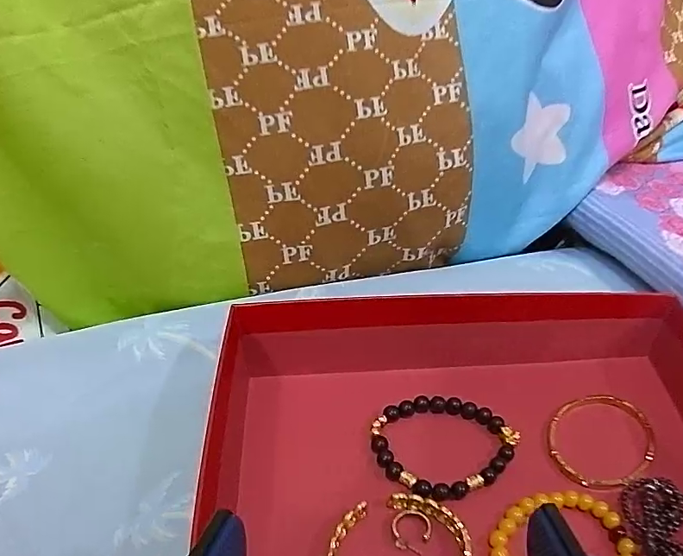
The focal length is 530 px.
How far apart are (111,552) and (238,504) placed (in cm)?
6.4

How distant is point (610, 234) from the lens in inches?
13.42

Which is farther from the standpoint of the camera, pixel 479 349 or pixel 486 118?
pixel 486 118

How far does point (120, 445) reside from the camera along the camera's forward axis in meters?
0.244

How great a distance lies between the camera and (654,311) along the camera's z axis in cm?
25.8

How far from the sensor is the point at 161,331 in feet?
0.926

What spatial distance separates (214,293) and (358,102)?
0.135 metres

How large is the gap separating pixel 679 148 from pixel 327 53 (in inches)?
14.35

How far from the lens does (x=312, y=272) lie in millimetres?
315

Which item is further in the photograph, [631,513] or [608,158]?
[608,158]

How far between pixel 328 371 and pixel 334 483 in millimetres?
68

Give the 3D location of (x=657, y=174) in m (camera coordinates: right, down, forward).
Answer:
(0.271, -0.102, 0.401)

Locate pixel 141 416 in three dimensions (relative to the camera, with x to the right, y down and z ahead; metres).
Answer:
(-0.105, 0.068, 0.256)

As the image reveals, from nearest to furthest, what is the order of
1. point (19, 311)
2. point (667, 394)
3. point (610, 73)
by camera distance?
1. point (667, 394)
2. point (19, 311)
3. point (610, 73)

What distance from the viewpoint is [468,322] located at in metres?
0.261

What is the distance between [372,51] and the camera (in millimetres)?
266

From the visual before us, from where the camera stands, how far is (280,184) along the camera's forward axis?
0.940ft

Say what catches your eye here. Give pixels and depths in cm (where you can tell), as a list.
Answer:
- dark tassel string (663, 530)
- yellow bead bracelet (512, 555)
- dark bead bracelet (443, 446)
- big colourful cartoon-print quilt (122, 72): 24.0 cm
- thin gold bangle (601, 444)
